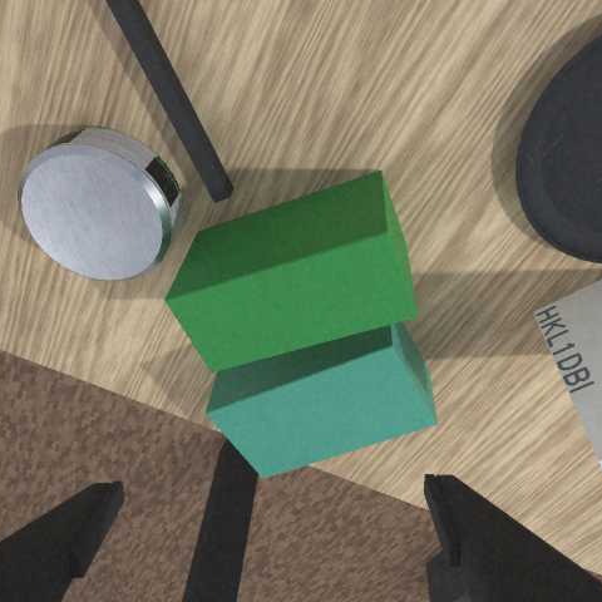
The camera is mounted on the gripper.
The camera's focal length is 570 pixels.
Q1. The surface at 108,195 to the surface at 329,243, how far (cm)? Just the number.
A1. 12.6

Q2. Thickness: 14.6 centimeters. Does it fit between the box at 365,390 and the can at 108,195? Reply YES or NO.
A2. NO

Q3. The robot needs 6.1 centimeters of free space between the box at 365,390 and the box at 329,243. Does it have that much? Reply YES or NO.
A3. NO

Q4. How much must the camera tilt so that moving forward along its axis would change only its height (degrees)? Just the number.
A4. 35

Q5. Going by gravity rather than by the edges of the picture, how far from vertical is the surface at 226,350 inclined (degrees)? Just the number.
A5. 90

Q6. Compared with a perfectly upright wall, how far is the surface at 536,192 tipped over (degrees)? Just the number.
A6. 66

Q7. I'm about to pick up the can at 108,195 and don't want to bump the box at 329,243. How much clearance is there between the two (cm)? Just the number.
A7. 1.1

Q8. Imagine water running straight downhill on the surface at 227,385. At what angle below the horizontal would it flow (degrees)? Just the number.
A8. 90

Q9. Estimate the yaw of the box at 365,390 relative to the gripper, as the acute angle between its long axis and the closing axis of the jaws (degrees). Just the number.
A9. 28

